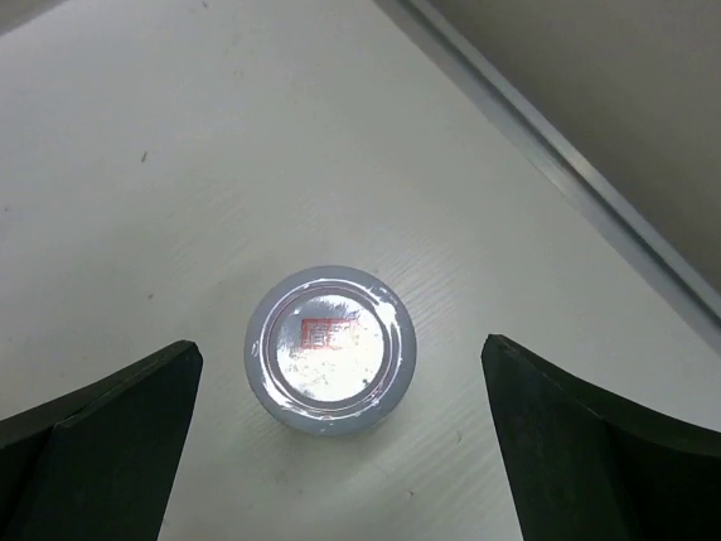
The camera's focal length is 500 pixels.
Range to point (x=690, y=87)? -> Close to 26.1 centimeters.
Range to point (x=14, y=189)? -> Close to 29.7 centimeters.
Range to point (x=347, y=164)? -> Close to 30.5 centimeters.
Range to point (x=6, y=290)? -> Close to 27.6 centimeters.
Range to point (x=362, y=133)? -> Close to 31.3 centimeters.
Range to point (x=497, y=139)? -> Close to 31.3 centimeters.
